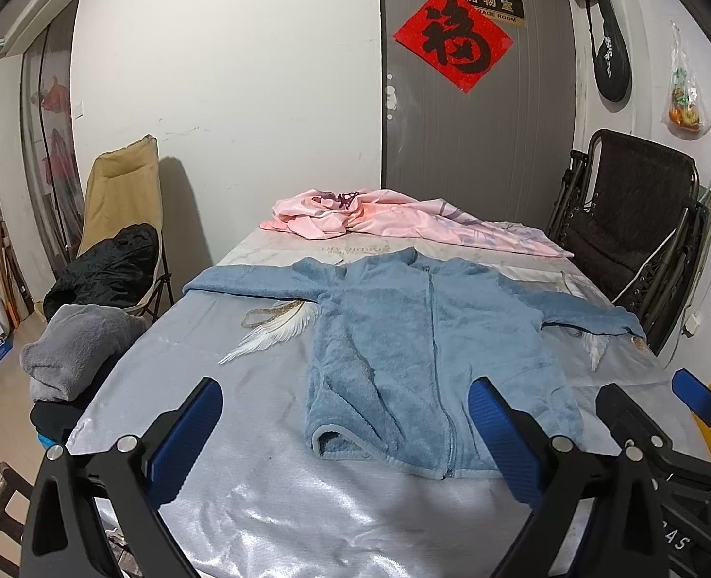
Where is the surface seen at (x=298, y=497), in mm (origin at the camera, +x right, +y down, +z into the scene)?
(-60, 223, 261)

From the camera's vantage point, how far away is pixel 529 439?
7.0 centimetres

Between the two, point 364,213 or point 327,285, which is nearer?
point 327,285

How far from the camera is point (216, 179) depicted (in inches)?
41.49

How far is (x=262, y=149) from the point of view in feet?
3.235

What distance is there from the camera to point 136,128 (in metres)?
0.903

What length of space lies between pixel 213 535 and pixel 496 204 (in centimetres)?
125.6

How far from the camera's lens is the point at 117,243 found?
33.34 inches

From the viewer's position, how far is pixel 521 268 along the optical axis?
717 millimetres

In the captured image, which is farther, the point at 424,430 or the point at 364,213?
the point at 364,213

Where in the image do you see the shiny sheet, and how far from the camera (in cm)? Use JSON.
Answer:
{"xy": [270, 504], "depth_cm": 25.0}

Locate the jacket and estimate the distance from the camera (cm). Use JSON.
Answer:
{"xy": [425, 349], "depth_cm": 46.9}

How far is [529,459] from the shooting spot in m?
0.065

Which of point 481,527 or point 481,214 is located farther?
point 481,214

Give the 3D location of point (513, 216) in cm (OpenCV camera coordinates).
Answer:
(64.5, -30.0, 107.5)

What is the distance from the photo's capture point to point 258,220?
1154 mm

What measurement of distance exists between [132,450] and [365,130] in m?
1.068

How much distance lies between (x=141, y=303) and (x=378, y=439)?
0.876m

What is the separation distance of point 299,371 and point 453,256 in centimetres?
52.2
